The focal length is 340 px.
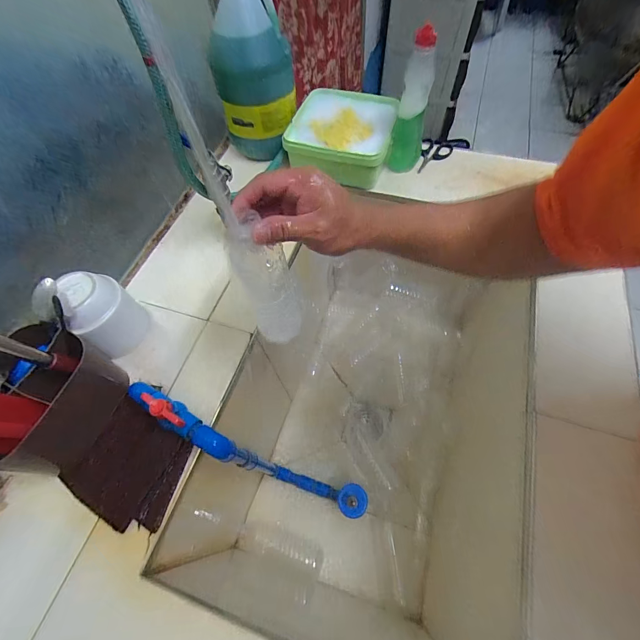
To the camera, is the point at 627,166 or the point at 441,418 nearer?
the point at 627,166

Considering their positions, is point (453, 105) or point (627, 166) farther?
point (453, 105)

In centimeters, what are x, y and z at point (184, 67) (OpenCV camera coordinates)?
(-24.3, -45.1, 60.0)

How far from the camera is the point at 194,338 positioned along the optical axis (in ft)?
1.682

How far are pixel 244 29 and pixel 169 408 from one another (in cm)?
72.1

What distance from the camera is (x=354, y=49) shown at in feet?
4.836

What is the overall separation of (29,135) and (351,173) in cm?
46.6

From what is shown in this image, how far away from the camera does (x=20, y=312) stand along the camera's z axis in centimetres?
43.3

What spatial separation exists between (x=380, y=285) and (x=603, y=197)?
61.9 centimetres

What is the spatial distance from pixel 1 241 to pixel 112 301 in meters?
0.131

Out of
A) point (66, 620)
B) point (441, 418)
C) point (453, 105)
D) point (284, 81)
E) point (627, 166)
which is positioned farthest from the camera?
point (453, 105)

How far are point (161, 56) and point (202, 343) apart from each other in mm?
510

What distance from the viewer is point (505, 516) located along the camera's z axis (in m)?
0.580

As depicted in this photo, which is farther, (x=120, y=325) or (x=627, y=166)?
(x=120, y=325)

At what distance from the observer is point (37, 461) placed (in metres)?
0.405

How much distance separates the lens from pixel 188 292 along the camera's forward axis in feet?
1.826

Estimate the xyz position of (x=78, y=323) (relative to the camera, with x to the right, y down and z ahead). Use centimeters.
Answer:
(-30.5, 0.4, 42.3)

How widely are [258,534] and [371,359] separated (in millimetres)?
454

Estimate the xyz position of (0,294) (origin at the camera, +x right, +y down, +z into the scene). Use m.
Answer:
(-0.389, -0.031, 0.408)

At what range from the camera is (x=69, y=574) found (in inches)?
14.64

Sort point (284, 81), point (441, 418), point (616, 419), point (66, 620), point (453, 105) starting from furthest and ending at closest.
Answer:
point (453, 105), point (441, 418), point (284, 81), point (616, 419), point (66, 620)

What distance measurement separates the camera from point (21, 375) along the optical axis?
376 mm

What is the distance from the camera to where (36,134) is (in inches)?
15.88
